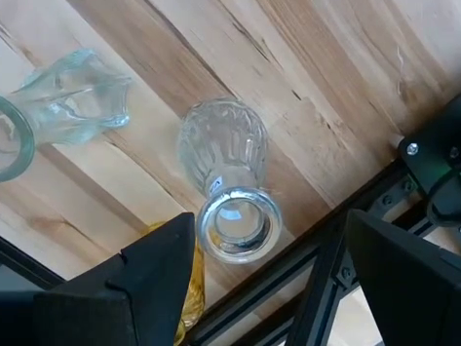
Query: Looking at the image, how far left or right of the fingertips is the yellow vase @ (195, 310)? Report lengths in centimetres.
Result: left by 4.4
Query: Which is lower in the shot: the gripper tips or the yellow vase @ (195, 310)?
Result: the yellow vase @ (195, 310)
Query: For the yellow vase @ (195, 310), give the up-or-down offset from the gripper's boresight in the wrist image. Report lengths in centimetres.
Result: down by 11.2
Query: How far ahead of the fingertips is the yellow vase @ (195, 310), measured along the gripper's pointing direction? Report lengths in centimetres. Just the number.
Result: 7.5
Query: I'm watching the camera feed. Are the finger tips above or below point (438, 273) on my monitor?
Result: above
